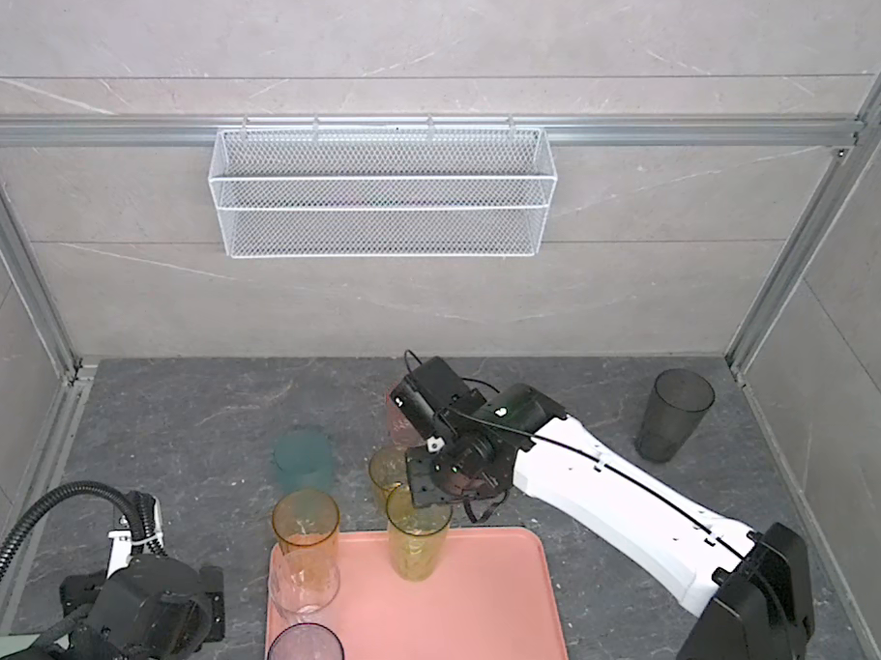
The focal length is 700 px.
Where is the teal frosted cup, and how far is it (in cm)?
(294, 453), 97.7 cm
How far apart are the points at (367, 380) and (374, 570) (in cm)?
36.8
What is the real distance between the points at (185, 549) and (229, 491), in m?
0.12
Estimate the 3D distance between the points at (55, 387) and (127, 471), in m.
0.29
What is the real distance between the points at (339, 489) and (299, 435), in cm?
12.7
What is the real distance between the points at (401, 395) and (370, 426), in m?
0.46
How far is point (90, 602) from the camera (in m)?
0.60
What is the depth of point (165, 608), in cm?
49.9
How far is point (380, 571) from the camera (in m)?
0.96
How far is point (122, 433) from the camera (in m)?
1.14
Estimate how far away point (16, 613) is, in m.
0.94
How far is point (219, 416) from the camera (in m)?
1.16
